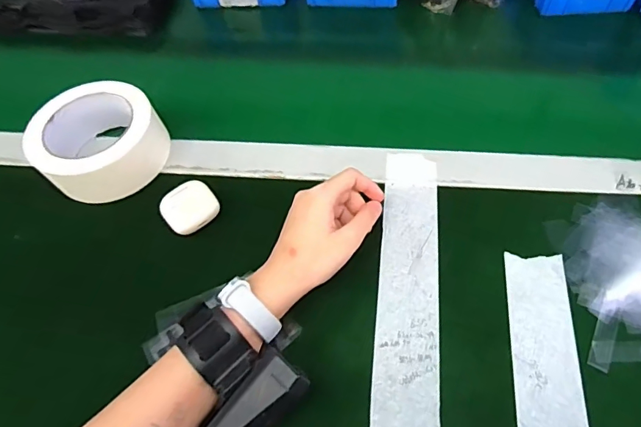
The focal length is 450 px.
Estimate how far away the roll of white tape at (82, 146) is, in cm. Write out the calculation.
Edge pixels: (21, 142), (171, 142)
True size ≈ 14.8 cm
Apparent size = 171 - 21 = 150 px
Distance = focal length * true size / apparent size = 450 * 14.8 / 150 = 44.4 cm
